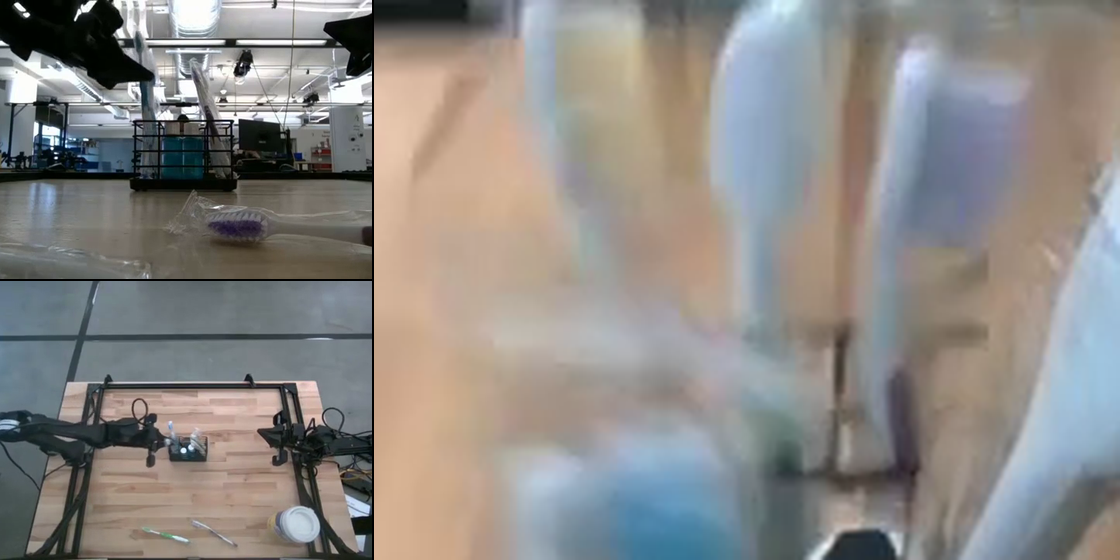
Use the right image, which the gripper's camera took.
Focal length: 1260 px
Please identify which of pixel x=476, y=163 and pixel x=1094, y=319 is nearest the camera.

Pixel x=1094, y=319 is nearer the lens.

If I drew a straight line from pixel x=418, y=272 to pixel x=379, y=400, how long would it be? (Unit: cm)

Best guess: 8.6 centimetres.

How far off is pixel x=418, y=272 from whoever took this picture? (Unit: cm)

I'd say 54.4 centimetres.

Estimate the camera's range to pixel x=379, y=400. (Unit: cm)

Close to 47.3 centimetres.

What is the depth value of pixel x=449, y=210? (Unit: cm)

It's about 58.4 centimetres away.

Tell me how far it is between pixel x=476, y=163 and pixel x=1094, y=319. (Unit: cm)

Around 56.5 centimetres, point to point.

Please compute the straight-line distance between pixel x=468, y=163 and pixel x=449, y=210. (Unit: cm)

They're about 4.1 centimetres apart.

Say the depth of pixel x=468, y=163. (Unit: cm)

Close to 61.7 centimetres.

